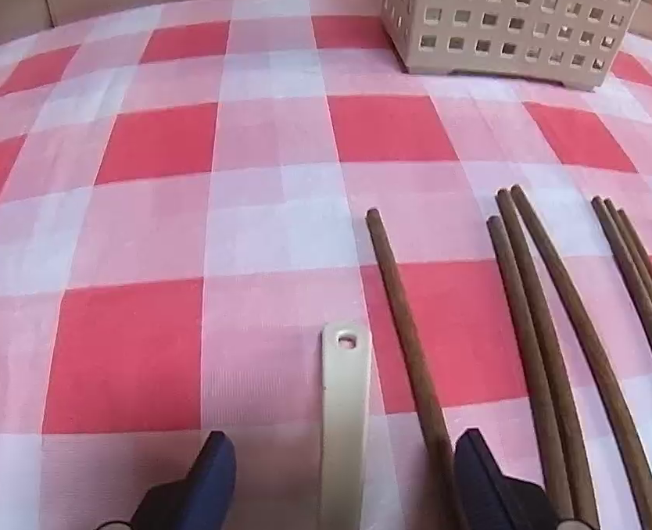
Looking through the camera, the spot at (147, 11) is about 13.1 inches away.
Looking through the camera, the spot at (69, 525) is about 4.5 inches away.
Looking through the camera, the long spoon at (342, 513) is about 4.8 inches away.
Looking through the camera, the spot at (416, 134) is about 9.0 inches away.
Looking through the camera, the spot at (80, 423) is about 5.3 inches away.
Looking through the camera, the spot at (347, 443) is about 5.3 inches away.
